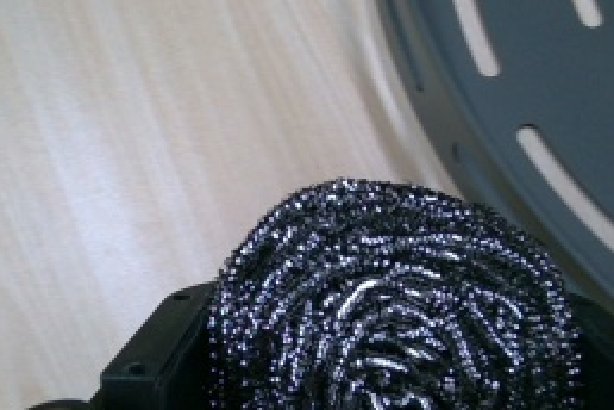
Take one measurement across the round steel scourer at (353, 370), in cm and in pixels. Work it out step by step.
Physical span ~ 4.7 cm
Edge pixels: (212, 370), (577, 370)
Span in pixels = 577 - 212 = 365 px
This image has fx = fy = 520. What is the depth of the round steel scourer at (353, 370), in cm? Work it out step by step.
Distance from the camera = focal length * physical span / span in pixels = 520 * 4.7 / 365 = 6.7 cm
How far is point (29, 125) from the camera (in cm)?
19.0
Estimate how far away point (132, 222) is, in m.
0.185
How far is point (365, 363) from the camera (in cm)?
6.2
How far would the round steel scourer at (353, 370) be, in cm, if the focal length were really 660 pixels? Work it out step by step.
Distance from the camera = focal length * physical span / span in pixels = 660 * 4.7 / 365 = 8.5 cm
